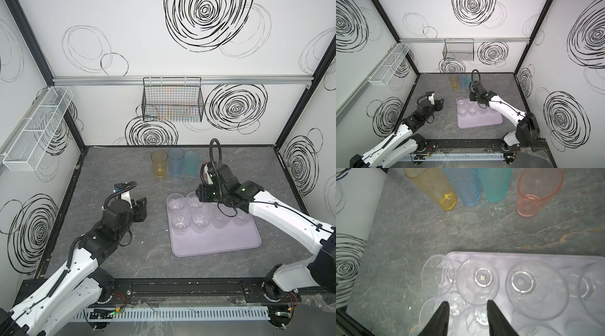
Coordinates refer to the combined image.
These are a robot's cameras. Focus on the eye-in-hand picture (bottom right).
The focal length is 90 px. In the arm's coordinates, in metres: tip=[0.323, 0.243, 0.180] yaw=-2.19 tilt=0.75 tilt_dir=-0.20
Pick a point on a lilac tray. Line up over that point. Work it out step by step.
Lilac tray: pixel (510, 256)
Going straight down, the gripper lands at: (489, 284)
Error right in the image ≈ 0.058 m
Error up in the image ≈ 0.066 m
Image right, in the arm's axes = (cos(yaw), sin(yaw)) = (cos(-2.19), sin(-2.19)) = (-0.580, -0.814)
Image up, in the arm's axes = (-sin(yaw), cos(yaw)) = (0.814, -0.580)
Move = error right × image right + error up × image up = 0.058 × (-0.580, -0.814) + 0.066 × (0.814, -0.580) = (0.020, -0.085) m
Goal = tip + move = (0.323, 0.243) + (0.020, -0.085) = (0.343, 0.158) m
Distance to move = √(0.020² + (-0.085)²) = 0.087 m
Lined up to begin with (within 0.02 m)? 0.087 ≥ 0.02, so no
